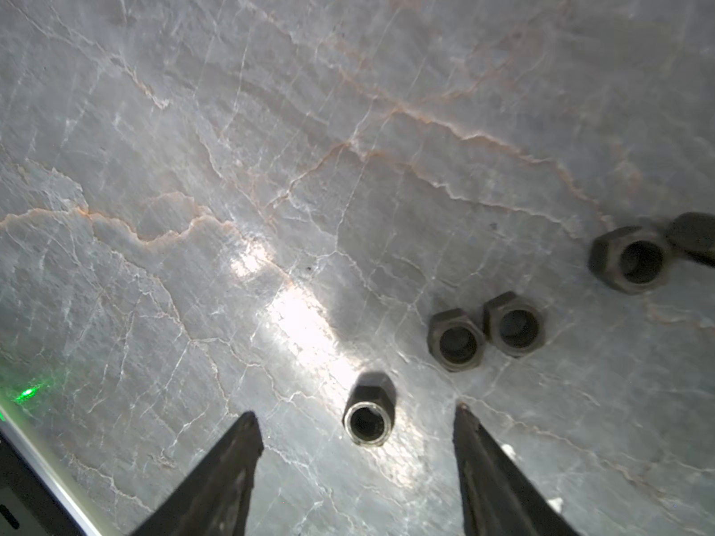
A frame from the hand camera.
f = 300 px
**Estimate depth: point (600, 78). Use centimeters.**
11.3

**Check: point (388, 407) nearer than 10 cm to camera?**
nope

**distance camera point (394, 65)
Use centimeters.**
12.0

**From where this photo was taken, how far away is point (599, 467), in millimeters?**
134

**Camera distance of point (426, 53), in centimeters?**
11.8

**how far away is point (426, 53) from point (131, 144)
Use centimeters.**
13.8

